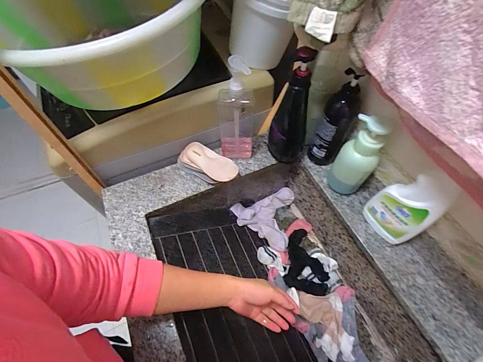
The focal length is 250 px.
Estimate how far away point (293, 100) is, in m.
0.501
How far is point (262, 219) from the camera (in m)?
0.693
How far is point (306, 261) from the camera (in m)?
0.649
